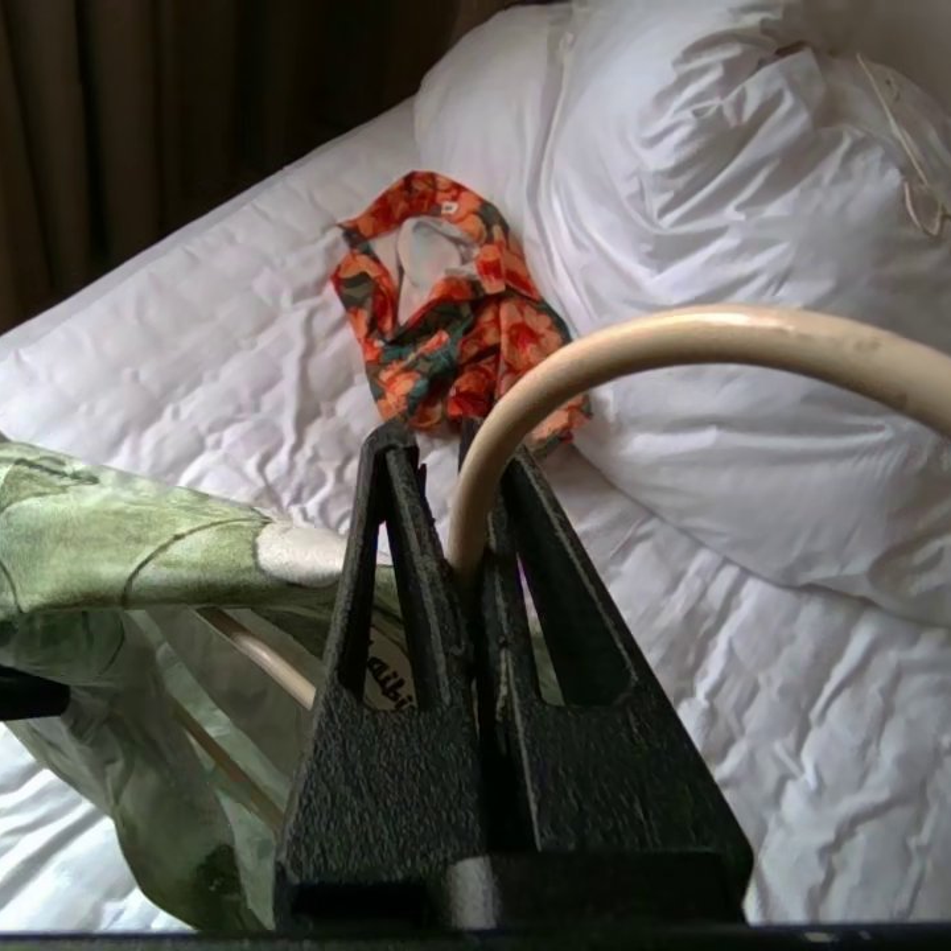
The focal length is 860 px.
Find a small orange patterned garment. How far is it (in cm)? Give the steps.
Location: (444, 316)
Endpoints: (361, 345), (520, 252)
Size in the image = sqrt((520 - 361)**2 + (345 - 252)**2) = 184 px
True size ~ 22.3 cm
Distance = focal length * true size / size in the image = 860 * 22.3 / 184 = 104.2 cm
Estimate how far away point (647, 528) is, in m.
0.980
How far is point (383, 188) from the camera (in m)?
1.235
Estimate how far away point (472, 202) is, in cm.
107.9
